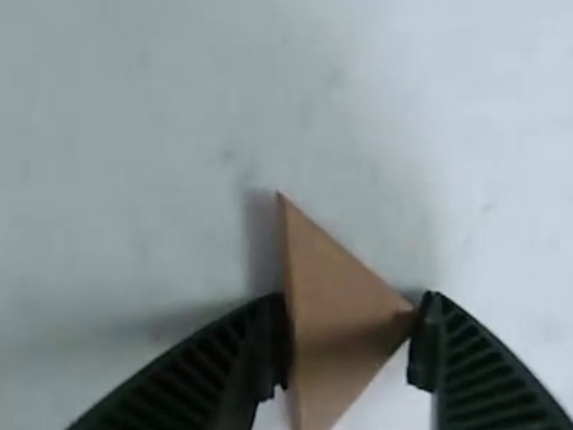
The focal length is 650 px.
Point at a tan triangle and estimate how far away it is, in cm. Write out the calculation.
Pixel: (348, 319)
Edges: (293, 327), (409, 321)
Apparent span = √((409 − 293)² + (327 − 321)²) = 116 px
True span ≈ 2.3 cm
Depth = focal length × true span ÷ apparent span = 650 × 2.3 ÷ 116 = 12.9 cm
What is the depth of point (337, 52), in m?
0.124
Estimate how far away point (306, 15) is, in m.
0.122
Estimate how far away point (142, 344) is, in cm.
13.1
